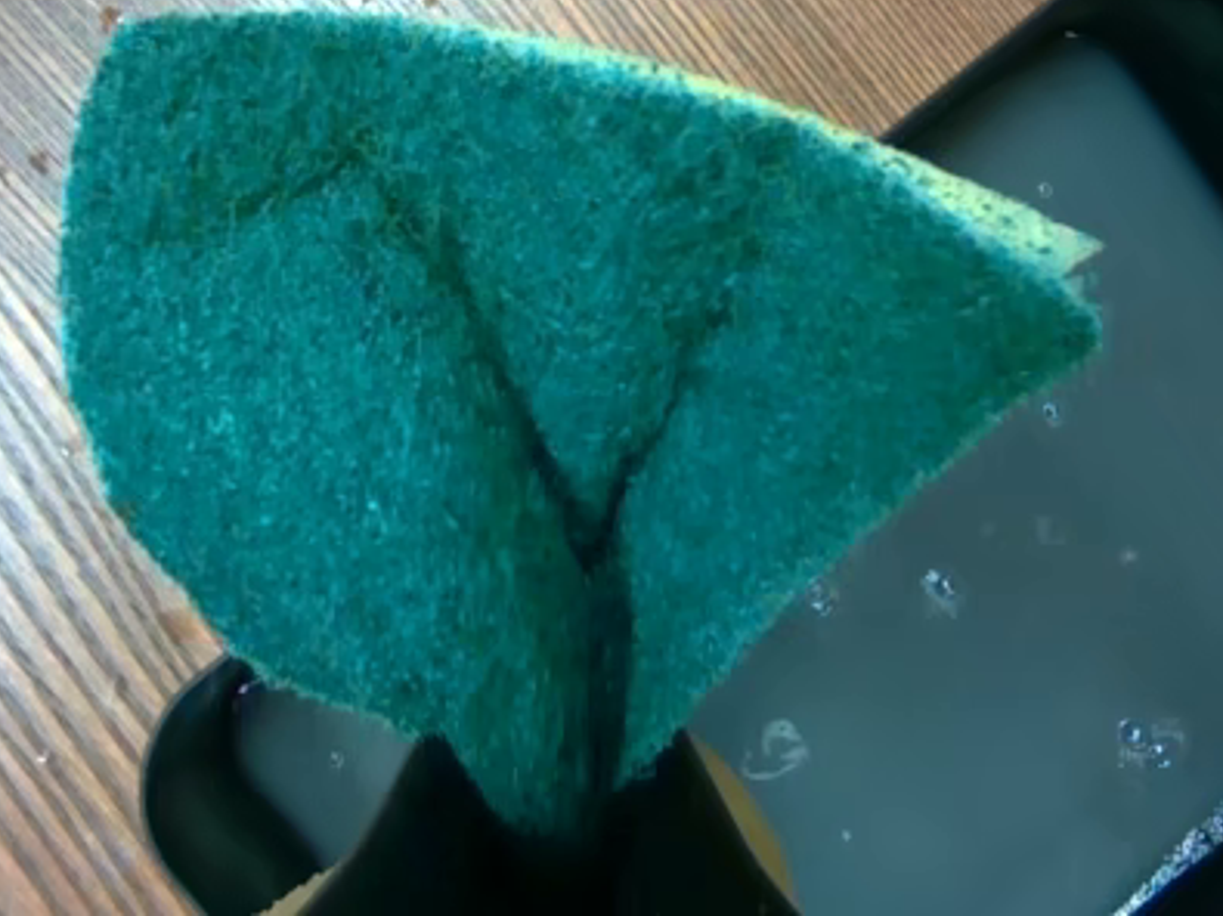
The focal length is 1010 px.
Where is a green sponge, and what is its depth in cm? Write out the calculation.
Pixel: (540, 332)
Edge pixels: (375, 710), (657, 70)
Apparent span = sqrt((657 - 375)**2 + (710 - 70)**2) = 699 px
Actual span ~ 5.5 cm
Depth = focal length * actual span / apparent span = 1010 * 5.5 / 699 = 7.9 cm
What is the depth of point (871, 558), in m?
0.227
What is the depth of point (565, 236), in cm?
7.5
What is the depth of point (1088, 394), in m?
0.232
